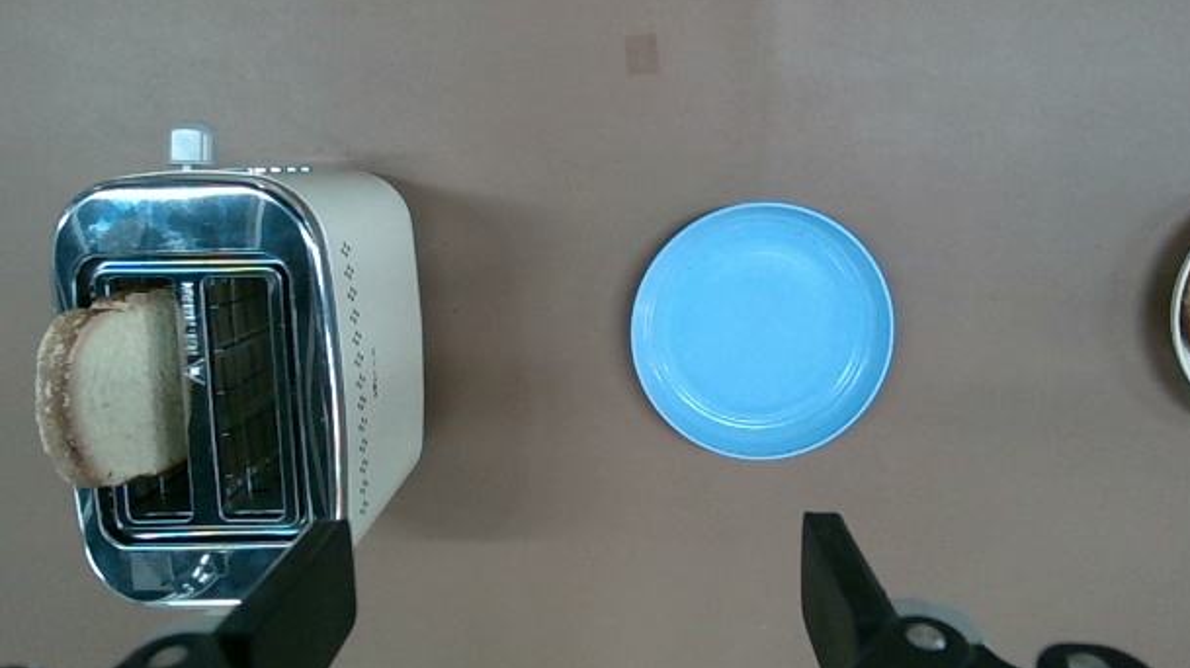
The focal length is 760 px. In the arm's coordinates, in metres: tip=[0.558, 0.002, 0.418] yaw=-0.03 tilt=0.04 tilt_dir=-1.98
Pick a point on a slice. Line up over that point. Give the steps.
Slice: pixel (110, 385)
Going straight down, the gripper lands at: (627, 257)
Offset right in the image ≈ -0.263 m
Offset up in the image ≈ -0.033 m
Image right, in the arm's axes = (cos(yaw), sin(yaw)) = (cos(-0.03), sin(-0.03)) = (1.000, -0.030)
Image up, in the arm's axes = (-sin(yaw), cos(yaw)) = (0.030, 1.000)
Move = offset right · image right + offset up · image up = -0.263 · (1.000, -0.030) + (-0.033) · (0.030, 1.000) = (-0.264, -0.025) m
Goal = tip + move = (0.558, 0.002) + (-0.264, -0.025) = (0.294, -0.023) m
Distance to move = √((-0.264)² + (-0.025)²) = 0.265 m
Already lined up (within 0.02 m)? 0.265 ≥ 0.02, so no
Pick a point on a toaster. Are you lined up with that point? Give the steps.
Toaster: pixel (288, 262)
Going straight down, the gripper lands at: (627, 257)
Offset right in the image ≈ -0.177 m
Offset up in the image ≈ 0.027 m
Image right, in the arm's axes = (cos(yaw), sin(yaw)) = (cos(-0.03), sin(-0.03)) = (1.000, -0.030)
Image up, in the arm's axes = (-sin(yaw), cos(yaw)) = (0.030, 1.000)
Move = offset right · image right + offset up · image up = -0.177 · (1.000, -0.030) + 0.027 · (0.030, 1.000) = (-0.176, 0.032) m
Goal = tip + move = (0.558, 0.002) + (-0.176, 0.032) = (0.382, 0.034) m
Distance to move = √((-0.176)² + 0.032²) = 0.179 m
Lined up (within 0.02 m)? 0.179 ≥ 0.02, so no
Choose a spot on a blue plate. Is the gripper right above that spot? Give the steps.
Blue plate: pixel (763, 327)
Going straight down, the gripper lands at: (627, 257)
Offset right in the image ≈ 0.104 m
Offset up in the image ≈ -0.055 m
Image right, in the arm's axes = (cos(yaw), sin(yaw)) = (cos(-0.03), sin(-0.03)) = (1.000, -0.030)
Image up, in the arm's axes = (-sin(yaw), cos(yaw)) = (0.030, 1.000)
Move = offset right · image right + offset up · image up = 0.104 · (1.000, -0.030) + (-0.055) · (0.030, 1.000) = (0.102, -0.058) m
Goal = tip + move = (0.558, 0.002) + (0.102, -0.058) = (0.660, -0.056) m
Distance to move = √(0.102² + (-0.058)²) = 0.117 m
Lined up (within 0.02 m)? 0.117 ≥ 0.02, so no
